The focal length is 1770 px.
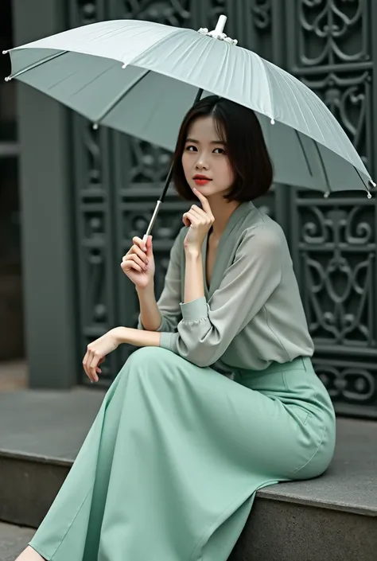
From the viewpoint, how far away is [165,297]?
6415 millimetres

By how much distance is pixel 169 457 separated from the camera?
526 centimetres

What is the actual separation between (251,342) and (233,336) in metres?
0.29

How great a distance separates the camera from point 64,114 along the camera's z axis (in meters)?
9.12

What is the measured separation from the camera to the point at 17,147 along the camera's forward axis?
10.5 m

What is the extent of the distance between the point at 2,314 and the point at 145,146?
3.00m

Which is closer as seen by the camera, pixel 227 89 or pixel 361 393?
pixel 227 89

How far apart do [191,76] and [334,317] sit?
3.11 meters

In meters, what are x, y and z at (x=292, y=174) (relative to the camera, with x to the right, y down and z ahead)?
(0.37, -0.38, 6.35)

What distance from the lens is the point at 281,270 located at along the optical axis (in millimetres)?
5793

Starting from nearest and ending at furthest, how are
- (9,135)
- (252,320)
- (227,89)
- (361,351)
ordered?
(227,89), (252,320), (361,351), (9,135)

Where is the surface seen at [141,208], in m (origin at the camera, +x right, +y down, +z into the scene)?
(-0.23, -0.36, 8.82)

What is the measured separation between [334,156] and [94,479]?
4.86 ft

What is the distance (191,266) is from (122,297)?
346 cm

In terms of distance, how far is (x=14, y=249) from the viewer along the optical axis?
1178 cm

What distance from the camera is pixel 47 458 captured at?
6.65m

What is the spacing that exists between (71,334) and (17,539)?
9.14 ft

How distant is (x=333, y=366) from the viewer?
7.90 metres

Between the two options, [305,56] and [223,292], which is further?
[305,56]

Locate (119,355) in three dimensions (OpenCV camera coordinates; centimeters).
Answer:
(-35, 38, 898)

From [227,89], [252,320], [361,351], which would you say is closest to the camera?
[227,89]

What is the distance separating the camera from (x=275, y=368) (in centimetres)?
591
